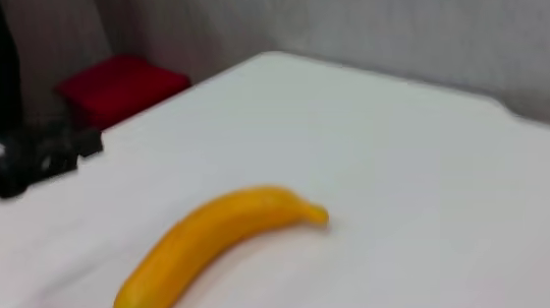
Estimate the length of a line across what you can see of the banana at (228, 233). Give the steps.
Real span: about 16.3 cm
Edges: (118, 293), (299, 196)
Span in pixels = sqrt((299 - 118)^2 + (293 - 196)^2) = 205 px
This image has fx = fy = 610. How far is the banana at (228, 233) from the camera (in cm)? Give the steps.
Distance from the camera = focal length * real span / span in pixels = 610 * 16.3 / 205 = 48.5 cm
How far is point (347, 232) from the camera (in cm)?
50.7
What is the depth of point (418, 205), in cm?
51.8
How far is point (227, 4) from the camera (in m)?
1.02
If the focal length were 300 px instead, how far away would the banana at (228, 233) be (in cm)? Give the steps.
Distance from the camera = focal length * real span / span in pixels = 300 * 16.3 / 205 = 23.9 cm
